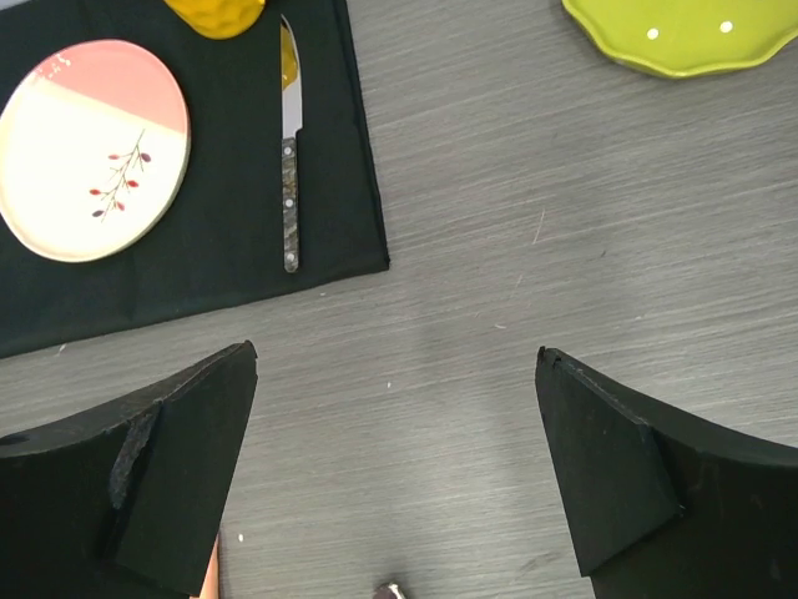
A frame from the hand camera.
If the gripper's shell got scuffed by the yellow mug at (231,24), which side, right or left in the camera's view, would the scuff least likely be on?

right

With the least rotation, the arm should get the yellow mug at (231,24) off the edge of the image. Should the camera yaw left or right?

right

